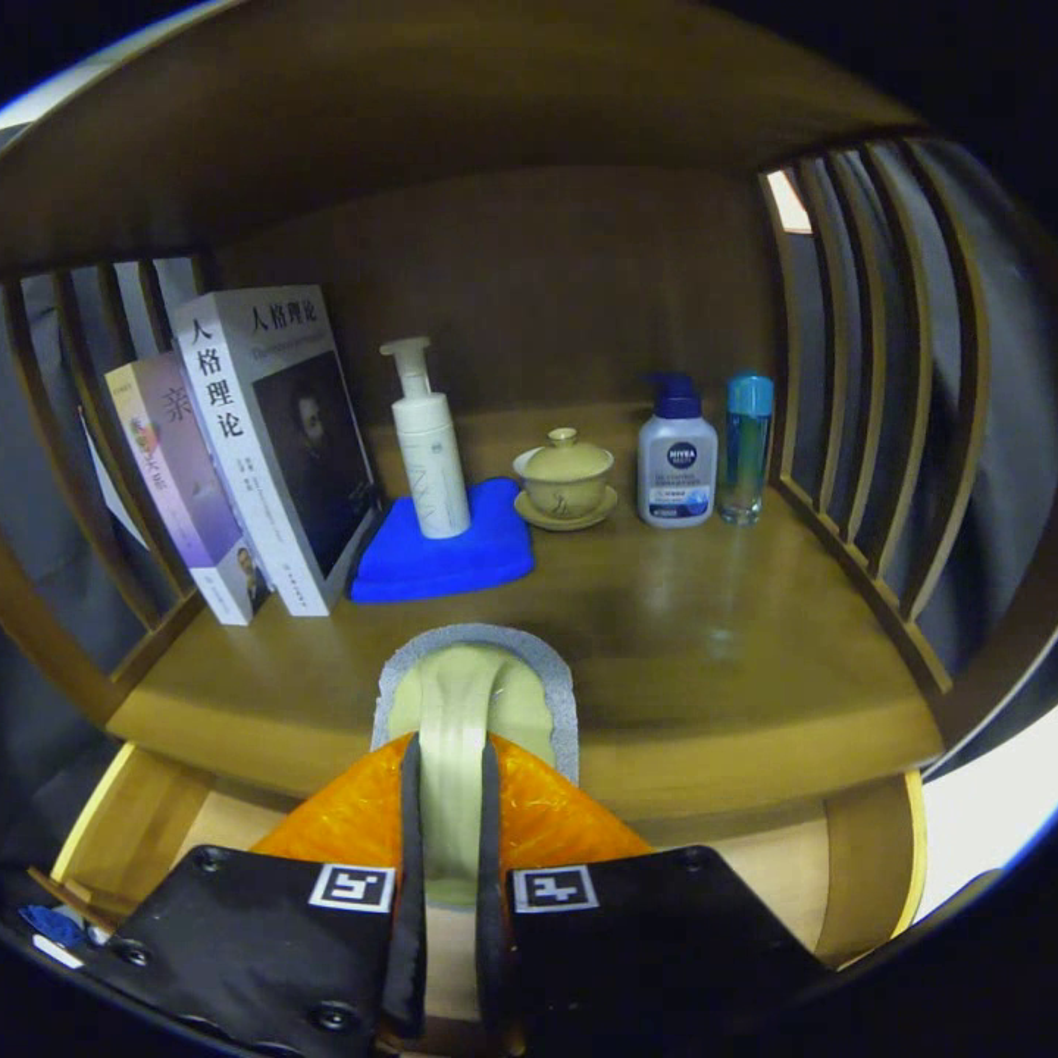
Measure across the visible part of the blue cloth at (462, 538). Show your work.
Real size ≈ 13.0 cm
Endpoints: (362, 560), (526, 525)
Size in the image = √((526 - 362)² + (560 - 525)²) = 168 px
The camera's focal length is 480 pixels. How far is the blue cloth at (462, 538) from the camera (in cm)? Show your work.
Distance = focal length · real size / size in the image = 480 · 13.0 / 168 = 37.1 cm
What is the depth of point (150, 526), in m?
0.335
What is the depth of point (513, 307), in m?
0.367
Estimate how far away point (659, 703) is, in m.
0.228
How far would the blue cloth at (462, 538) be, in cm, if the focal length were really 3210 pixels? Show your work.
Distance = focal length · real size / size in the image = 3210 · 13.0 / 168 = 248.4 cm
